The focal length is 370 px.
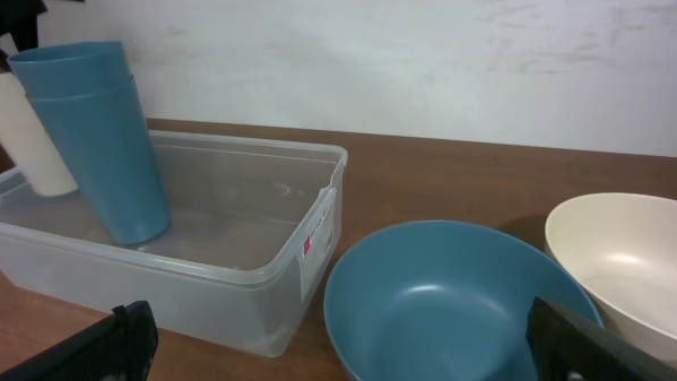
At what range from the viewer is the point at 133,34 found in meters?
0.676

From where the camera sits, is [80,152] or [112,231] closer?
[80,152]

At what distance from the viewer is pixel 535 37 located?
49.8 centimetres

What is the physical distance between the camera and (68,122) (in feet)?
1.028

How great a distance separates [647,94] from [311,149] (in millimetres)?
472

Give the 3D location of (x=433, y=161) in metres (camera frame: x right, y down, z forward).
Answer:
(0.141, -0.044, 0.548)

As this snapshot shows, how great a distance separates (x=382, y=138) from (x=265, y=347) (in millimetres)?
431

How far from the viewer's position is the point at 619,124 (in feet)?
1.717

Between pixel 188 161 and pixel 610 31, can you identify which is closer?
pixel 188 161

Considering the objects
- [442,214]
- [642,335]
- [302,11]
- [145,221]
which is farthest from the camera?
[302,11]

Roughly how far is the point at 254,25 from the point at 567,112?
0.504 m

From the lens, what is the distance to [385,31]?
0.548 metres

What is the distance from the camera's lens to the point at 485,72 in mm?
539

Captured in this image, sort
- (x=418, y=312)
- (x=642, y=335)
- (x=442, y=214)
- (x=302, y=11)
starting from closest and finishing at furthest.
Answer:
(x=642, y=335) → (x=418, y=312) → (x=442, y=214) → (x=302, y=11)

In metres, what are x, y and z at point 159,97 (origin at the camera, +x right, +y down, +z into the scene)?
(-0.364, -0.189, 0.736)

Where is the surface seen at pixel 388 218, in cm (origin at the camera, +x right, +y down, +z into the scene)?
(5.8, 3.3, 43.0)

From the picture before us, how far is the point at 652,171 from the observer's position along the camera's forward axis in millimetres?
495

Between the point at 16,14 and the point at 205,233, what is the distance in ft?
0.926

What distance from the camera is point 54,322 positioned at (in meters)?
0.314

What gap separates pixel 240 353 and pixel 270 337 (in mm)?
43

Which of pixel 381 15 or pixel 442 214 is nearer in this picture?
pixel 442 214

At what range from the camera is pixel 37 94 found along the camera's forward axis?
298 mm

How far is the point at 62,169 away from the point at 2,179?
52 mm
